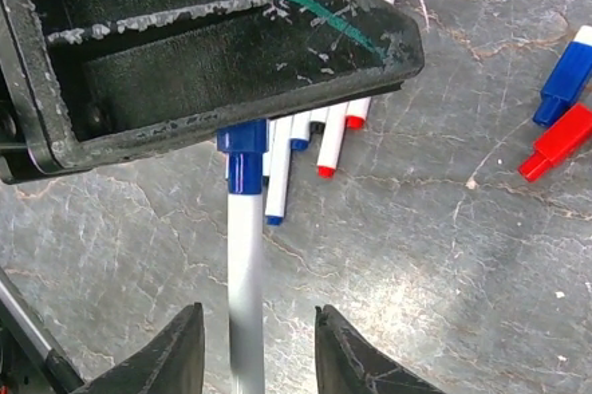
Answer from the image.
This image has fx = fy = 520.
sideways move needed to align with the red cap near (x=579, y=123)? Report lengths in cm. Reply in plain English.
With respect to the gripper tips, the lateral displacement of the red cap near (x=579, y=123) is 13 cm right.

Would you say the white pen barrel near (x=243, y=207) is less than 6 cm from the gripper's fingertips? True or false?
true

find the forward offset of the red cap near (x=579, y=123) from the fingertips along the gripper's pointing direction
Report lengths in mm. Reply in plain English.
The forward offset of the red cap near (x=579, y=123) from the gripper's fingertips along the gripper's pointing direction is 90 mm.

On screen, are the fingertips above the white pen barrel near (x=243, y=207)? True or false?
False.

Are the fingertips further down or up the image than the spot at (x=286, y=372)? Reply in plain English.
In the image, the fingertips appear further up.

